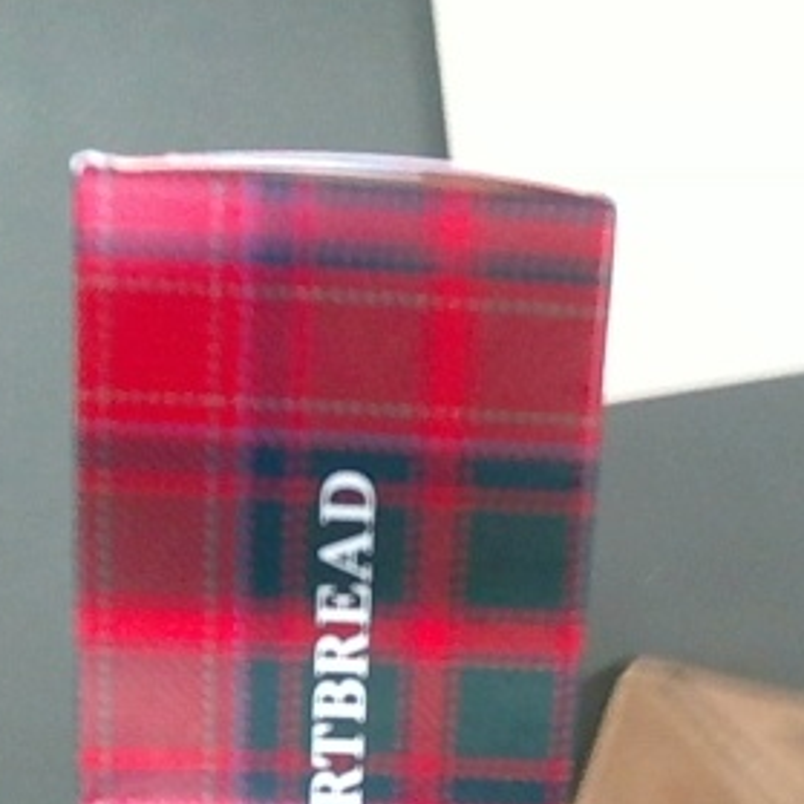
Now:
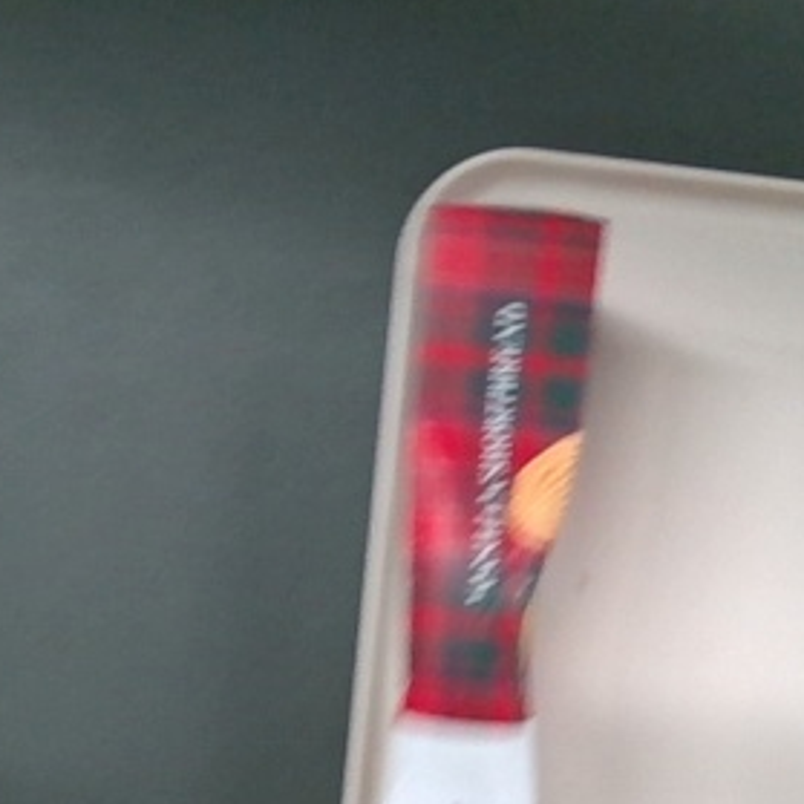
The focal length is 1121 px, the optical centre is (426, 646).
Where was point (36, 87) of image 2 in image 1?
out of view
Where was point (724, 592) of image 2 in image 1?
[699, 57]
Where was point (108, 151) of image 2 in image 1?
out of view
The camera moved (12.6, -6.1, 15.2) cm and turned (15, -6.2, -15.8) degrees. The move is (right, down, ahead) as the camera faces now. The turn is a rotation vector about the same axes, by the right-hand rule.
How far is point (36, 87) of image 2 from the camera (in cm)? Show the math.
In image 1: out of view, so can't triangulate
Depth by eye ~ 34.7 cm
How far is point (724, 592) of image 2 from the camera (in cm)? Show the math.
In image 1: (699, 57)
Lens distortion: small
Without the rotation = (699, 57) rotated by (-15, 6.2, 15.8) degrees = (907, 480)
Parallax in x = 907 - 724 = 183 px
Pixels from centre = 907 - 426 = 481 px
Depth = (focal length * move right - pixels from centre * move ahead) / parallax = (1121 * 12.6 - 481 * 15.2) / 183 = (14124.6 - 7311.2) / 183 = 6813.4 / 183 = 37.2 cm
